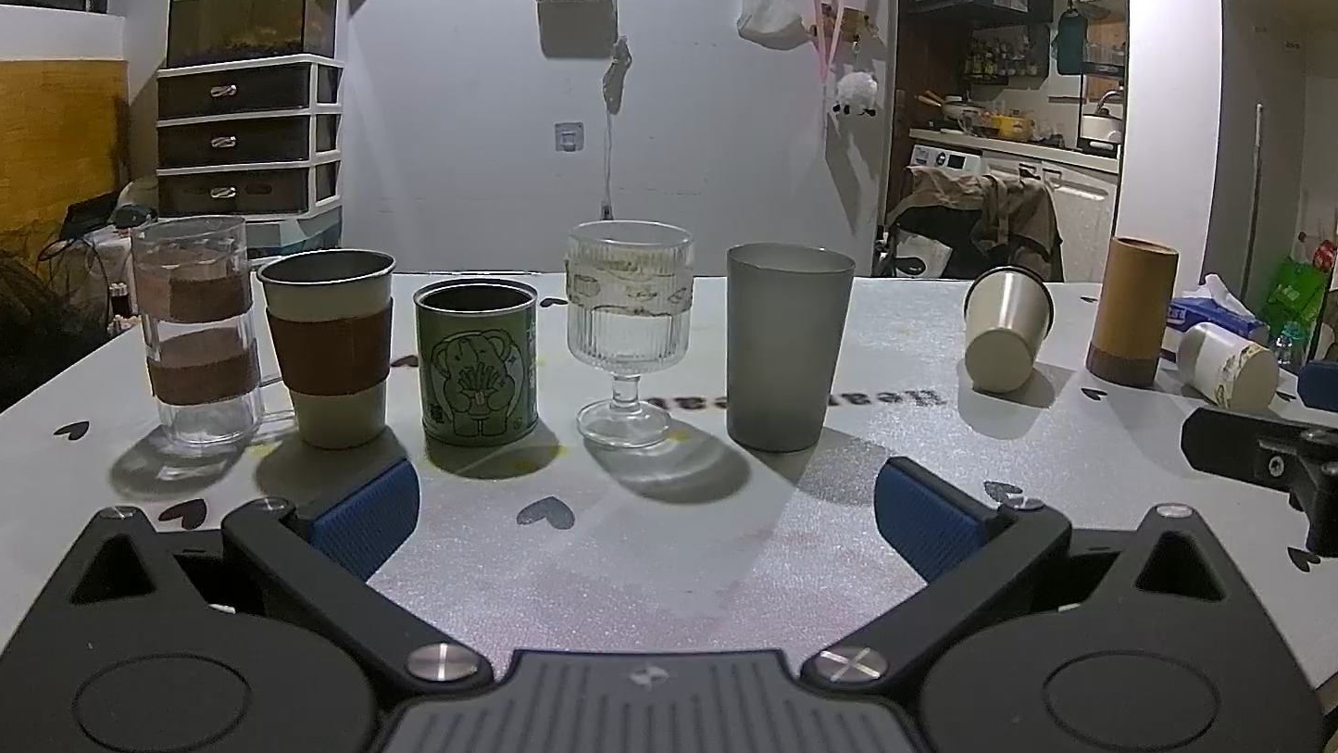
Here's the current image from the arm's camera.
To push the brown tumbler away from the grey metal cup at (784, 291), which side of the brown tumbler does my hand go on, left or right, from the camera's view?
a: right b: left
b: left
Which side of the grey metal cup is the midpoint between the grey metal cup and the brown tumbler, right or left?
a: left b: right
b: right
